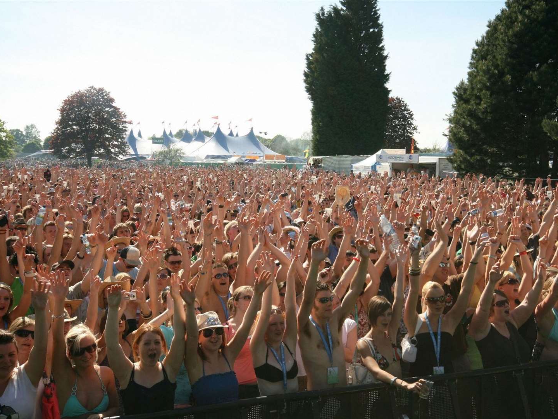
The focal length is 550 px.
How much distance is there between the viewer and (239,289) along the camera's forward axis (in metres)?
4.36

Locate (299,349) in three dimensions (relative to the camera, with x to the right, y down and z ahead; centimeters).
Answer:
(15, 104, 410)

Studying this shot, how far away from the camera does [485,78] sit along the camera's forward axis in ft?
92.5

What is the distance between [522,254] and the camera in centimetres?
538

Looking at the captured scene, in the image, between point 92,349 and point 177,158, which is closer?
point 92,349

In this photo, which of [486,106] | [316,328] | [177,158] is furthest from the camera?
[177,158]

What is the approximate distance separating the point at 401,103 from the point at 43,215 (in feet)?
211

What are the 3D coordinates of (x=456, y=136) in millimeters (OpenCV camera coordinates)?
(9637, -3962, 29757)

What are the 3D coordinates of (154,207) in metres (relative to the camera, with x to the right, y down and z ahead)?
(-2.07, -0.03, 9.22)

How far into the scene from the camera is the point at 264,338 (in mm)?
3909

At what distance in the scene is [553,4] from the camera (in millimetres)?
27201

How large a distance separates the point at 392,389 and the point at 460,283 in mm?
1742

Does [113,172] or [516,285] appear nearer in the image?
[516,285]

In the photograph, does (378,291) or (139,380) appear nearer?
(139,380)

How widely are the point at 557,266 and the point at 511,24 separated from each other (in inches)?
1031

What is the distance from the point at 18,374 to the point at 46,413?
12.9 inches

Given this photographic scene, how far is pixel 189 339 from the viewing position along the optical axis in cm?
359

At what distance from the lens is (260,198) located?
12.4 metres

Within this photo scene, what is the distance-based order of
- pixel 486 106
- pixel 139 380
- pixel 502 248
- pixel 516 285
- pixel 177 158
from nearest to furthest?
pixel 139 380, pixel 516 285, pixel 502 248, pixel 486 106, pixel 177 158

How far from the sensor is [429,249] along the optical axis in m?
7.44

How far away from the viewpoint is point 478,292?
206 inches

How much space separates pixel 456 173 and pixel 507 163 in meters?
2.78

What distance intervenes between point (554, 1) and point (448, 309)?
27.7m
